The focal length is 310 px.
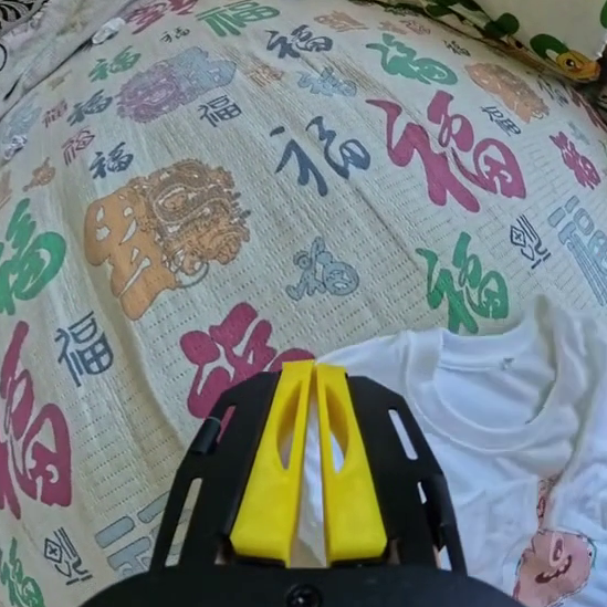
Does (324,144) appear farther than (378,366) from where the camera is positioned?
Yes

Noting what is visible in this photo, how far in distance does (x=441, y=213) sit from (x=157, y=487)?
1.469 ft

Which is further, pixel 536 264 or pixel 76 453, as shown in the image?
pixel 536 264

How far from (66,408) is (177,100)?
1.482 feet

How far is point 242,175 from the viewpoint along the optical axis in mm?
365

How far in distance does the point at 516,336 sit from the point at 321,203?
280mm

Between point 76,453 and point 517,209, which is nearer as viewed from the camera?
point 76,453

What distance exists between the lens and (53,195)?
0.362 m

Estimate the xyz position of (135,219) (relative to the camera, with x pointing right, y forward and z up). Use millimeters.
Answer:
(-199, 340, 106)

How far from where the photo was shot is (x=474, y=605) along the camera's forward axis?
33 mm

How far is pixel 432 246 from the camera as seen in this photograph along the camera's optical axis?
1.134 feet

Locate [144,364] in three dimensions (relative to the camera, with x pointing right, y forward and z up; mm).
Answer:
(-162, 289, -57)

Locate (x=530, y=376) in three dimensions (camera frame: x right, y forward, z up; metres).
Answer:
(0.273, 0.307, -0.078)

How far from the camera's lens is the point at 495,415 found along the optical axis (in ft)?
0.958

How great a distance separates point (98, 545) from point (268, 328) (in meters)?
0.313

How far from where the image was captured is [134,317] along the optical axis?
0.987ft

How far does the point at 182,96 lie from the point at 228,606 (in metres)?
0.560

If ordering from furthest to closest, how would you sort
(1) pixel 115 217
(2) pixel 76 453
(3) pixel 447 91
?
1. (3) pixel 447 91
2. (1) pixel 115 217
3. (2) pixel 76 453

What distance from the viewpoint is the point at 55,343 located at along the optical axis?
0.972ft

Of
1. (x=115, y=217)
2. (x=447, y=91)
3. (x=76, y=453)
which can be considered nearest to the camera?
(x=76, y=453)

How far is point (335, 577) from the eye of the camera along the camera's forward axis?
0.136 feet

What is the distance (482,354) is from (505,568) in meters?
0.273

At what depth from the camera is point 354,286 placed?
328 mm
